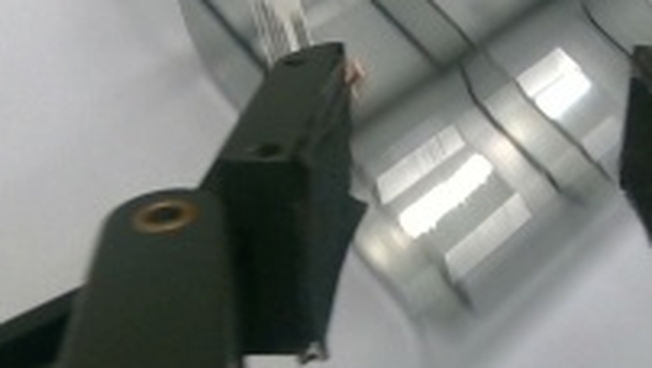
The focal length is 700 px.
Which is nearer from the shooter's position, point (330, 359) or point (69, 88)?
point (330, 359)

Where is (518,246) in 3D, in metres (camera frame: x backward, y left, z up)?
(-0.205, -0.057, -0.019)

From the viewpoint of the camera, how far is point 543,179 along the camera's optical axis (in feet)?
0.700

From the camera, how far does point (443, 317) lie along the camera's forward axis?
0.648ft

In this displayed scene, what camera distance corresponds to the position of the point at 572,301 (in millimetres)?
199

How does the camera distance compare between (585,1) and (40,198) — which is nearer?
(40,198)

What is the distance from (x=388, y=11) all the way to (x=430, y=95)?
3.5 centimetres

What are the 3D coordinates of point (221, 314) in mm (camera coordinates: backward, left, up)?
(-66, 9, -11)

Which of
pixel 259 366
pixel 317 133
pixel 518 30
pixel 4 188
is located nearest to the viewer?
pixel 317 133

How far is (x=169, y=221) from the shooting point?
0.080 m

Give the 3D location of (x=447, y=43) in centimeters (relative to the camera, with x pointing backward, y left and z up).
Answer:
(-21.6, -3.8, 4.4)

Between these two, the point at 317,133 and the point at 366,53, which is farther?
the point at 366,53

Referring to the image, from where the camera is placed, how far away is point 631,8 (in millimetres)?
238

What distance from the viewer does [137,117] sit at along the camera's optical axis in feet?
0.735

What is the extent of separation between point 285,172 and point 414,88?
0.495ft

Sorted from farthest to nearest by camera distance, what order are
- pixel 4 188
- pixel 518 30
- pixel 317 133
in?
1. pixel 518 30
2. pixel 4 188
3. pixel 317 133

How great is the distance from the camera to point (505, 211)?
20.9cm

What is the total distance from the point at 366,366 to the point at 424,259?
3.3 cm

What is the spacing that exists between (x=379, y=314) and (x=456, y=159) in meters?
0.053

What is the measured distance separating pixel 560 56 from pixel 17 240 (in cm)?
17.5

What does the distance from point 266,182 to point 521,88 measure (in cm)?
16.5

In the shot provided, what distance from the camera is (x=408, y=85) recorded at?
22.5 centimetres

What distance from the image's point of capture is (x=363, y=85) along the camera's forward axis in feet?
0.740
